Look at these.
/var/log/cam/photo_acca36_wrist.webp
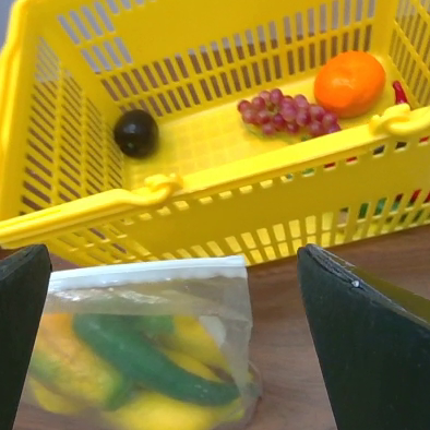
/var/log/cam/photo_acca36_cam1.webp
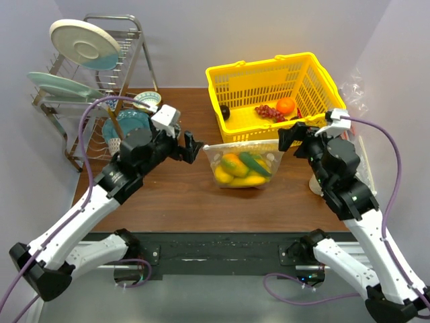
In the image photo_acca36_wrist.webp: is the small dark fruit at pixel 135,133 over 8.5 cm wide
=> Nope
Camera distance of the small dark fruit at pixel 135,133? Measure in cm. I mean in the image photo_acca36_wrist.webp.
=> Approximately 57.2 cm
